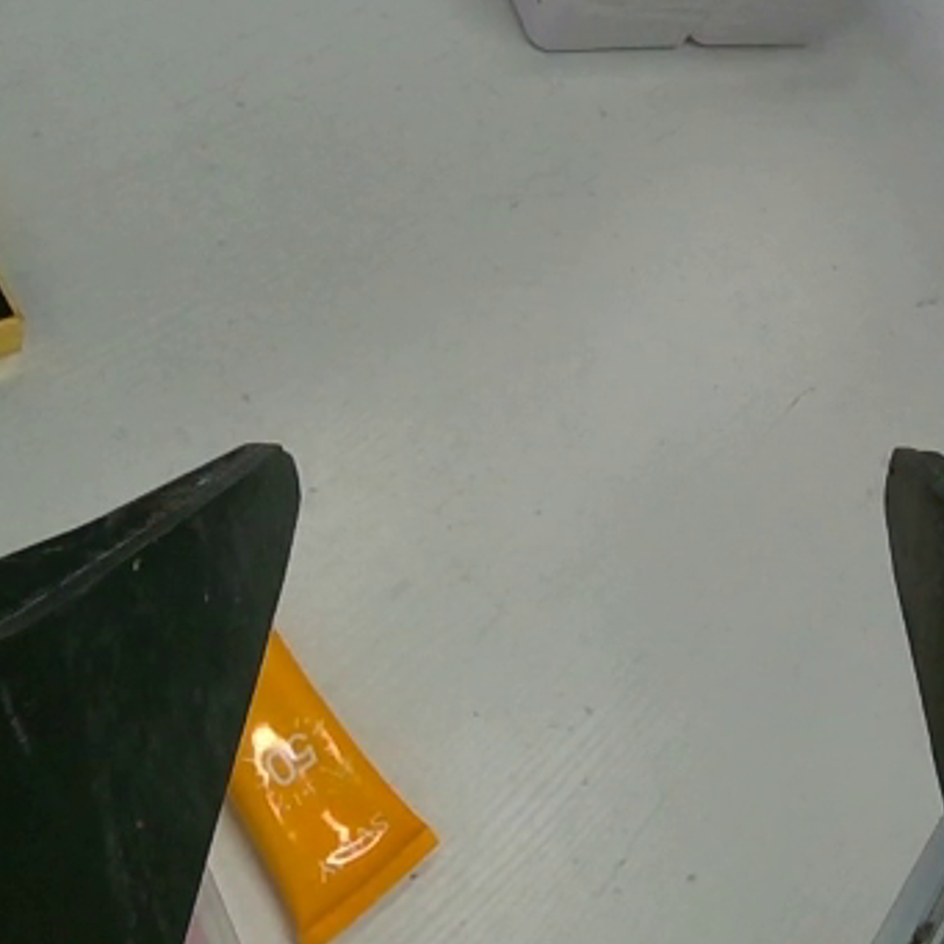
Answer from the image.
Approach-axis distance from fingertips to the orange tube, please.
1.2 cm.

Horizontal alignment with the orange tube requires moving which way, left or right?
Left.

